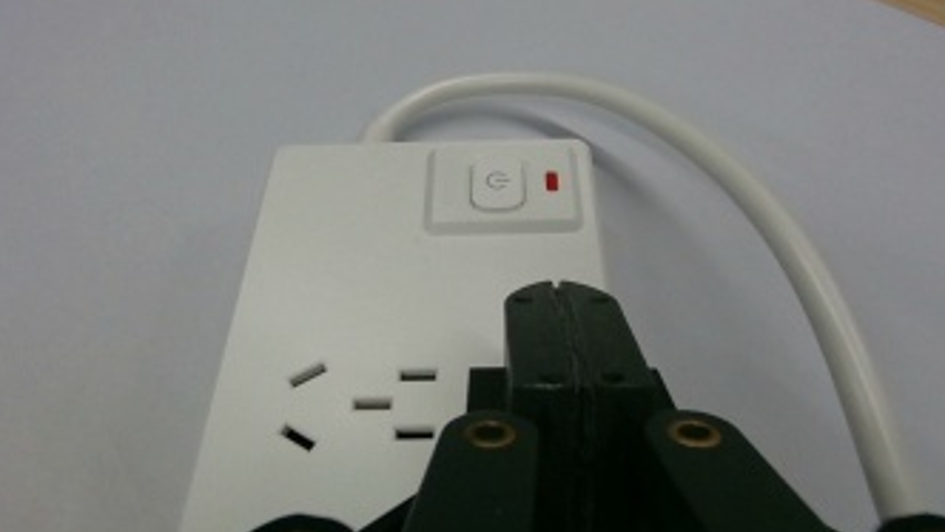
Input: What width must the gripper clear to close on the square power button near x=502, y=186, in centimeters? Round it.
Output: 4 centimeters
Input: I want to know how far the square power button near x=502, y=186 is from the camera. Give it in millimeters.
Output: 155 millimeters
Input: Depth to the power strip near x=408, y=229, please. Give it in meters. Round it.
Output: 0.15 meters
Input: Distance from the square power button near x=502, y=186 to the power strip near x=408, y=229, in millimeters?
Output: 26 millimeters
